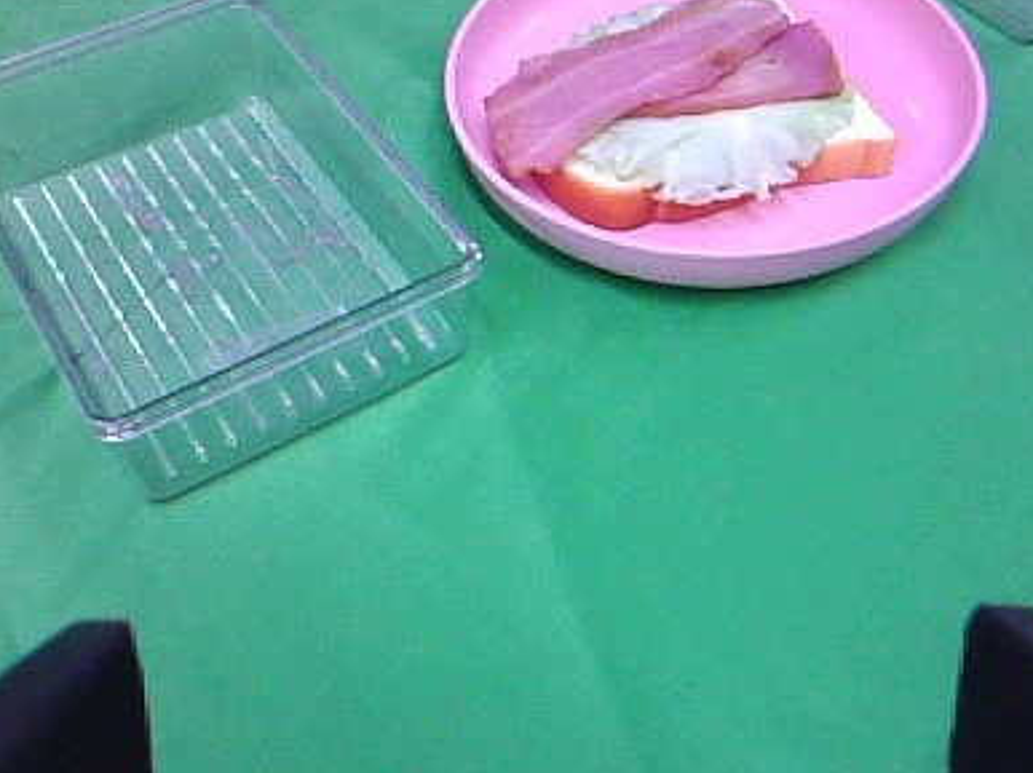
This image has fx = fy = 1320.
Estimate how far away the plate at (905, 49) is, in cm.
50.8
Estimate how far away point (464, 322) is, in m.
0.458
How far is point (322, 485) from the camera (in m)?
0.432
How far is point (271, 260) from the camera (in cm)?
49.9
